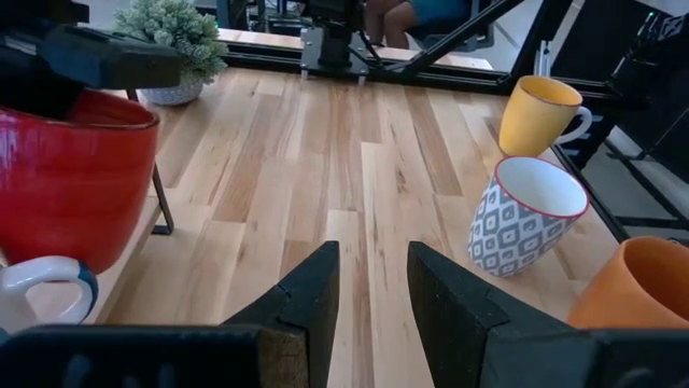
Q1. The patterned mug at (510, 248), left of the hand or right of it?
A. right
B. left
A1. A

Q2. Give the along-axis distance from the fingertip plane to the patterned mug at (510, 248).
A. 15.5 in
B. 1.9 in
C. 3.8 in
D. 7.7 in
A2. D

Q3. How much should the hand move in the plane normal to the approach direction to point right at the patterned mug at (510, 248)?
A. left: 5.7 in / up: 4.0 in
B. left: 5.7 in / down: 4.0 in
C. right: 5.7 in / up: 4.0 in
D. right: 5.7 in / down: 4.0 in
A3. D

